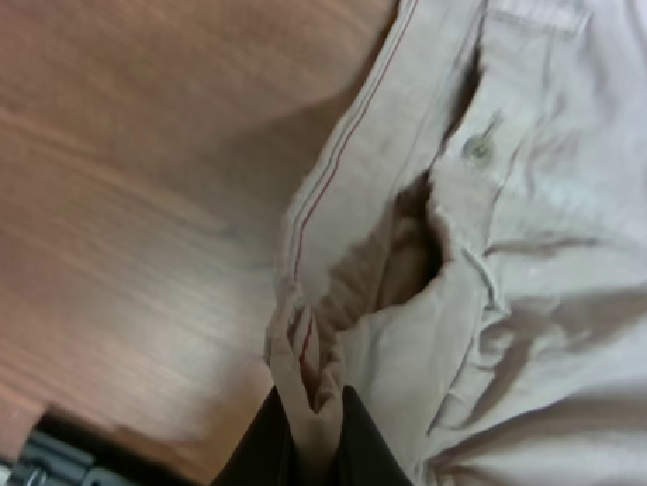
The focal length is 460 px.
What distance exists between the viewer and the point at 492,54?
253mm

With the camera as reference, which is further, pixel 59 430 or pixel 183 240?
pixel 59 430

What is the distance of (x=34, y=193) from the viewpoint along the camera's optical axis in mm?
289

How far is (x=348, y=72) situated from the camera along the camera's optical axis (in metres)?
0.27

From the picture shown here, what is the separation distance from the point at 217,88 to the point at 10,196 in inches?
6.04

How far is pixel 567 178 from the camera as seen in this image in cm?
26.3

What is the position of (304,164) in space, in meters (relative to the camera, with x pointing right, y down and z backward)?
(-0.012, -0.049, -0.284)

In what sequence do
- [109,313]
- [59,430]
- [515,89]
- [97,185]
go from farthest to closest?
[59,430] > [109,313] > [97,185] > [515,89]

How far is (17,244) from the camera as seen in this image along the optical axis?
0.979 feet

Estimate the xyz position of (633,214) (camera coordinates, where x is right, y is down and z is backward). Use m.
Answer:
(0.181, -0.016, -0.269)

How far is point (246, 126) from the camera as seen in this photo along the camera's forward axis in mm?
278

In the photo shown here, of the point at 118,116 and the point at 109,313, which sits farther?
the point at 109,313

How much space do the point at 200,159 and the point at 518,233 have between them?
0.642 ft

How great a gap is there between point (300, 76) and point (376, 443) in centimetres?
24.0

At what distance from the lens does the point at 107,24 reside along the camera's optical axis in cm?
26.1

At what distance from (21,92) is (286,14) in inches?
6.58

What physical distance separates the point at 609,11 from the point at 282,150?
0.645 ft

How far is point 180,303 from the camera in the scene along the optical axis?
0.31 meters

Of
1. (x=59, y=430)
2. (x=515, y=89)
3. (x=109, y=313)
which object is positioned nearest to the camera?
(x=515, y=89)

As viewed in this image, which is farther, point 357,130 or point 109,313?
point 109,313

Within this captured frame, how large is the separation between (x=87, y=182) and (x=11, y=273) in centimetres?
8.8

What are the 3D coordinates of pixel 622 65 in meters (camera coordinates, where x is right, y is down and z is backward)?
(0.166, -0.098, -0.254)

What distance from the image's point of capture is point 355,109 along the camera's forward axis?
0.26 metres
